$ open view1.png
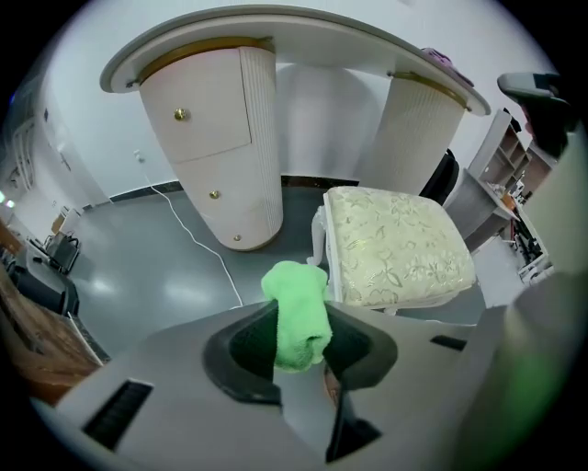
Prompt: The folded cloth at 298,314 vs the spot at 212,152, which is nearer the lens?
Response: the folded cloth at 298,314

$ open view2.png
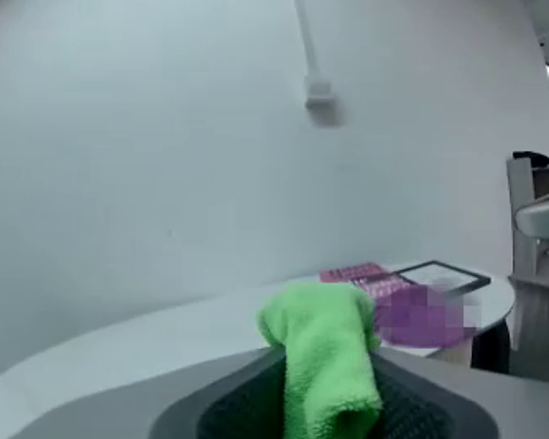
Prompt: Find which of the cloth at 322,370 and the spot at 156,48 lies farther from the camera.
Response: the spot at 156,48

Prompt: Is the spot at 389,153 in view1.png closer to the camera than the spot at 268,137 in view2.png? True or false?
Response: true

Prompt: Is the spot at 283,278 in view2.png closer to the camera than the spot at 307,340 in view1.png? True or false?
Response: false

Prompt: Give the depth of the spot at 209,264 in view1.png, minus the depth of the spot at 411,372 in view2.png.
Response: 51.9 centimeters

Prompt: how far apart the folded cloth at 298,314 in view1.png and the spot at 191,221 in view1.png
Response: 91.2 centimeters

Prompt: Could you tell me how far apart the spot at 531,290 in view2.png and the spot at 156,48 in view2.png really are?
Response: 189.4 centimeters

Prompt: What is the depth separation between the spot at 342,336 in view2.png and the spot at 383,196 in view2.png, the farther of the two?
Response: 70.5 centimeters

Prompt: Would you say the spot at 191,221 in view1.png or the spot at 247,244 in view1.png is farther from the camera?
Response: the spot at 191,221 in view1.png

